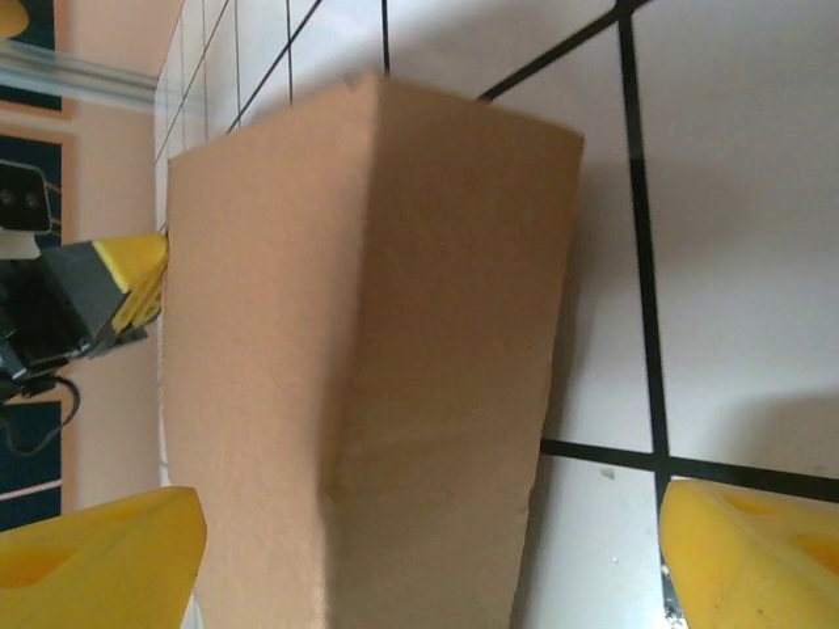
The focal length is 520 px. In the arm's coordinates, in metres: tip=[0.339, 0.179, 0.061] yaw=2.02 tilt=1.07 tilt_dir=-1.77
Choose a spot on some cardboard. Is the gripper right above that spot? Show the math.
Cardboard: pixel (371, 236)
Spot straight below the gripper: (603, 475)
Offset right in the image ≈ -0.002 m
Offset up in the image ≈ 0.049 m
Image right, in the arm's axes = (cos(yaw), sin(yaw)) = (cos(2.02), sin(2.02)) = (-0.434, 0.901)
Image up, in the arm's axes = (-sin(yaw), cos(yaw)) = (-0.901, -0.434)
Move = offset right × image right + offset up × image up = -0.002 × (-0.434, 0.901) + 0.049 × (-0.901, -0.434) = (-0.043, -0.023) m
Target = tip + move = (0.339, 0.179) + (-0.043, -0.023) = (0.296, 0.156) m
Distance to move = √((-0.043)² + (-0.023)²) = 0.049 m
Lined up (within 0.02 m)? 0.049 ≥ 0.02, so no
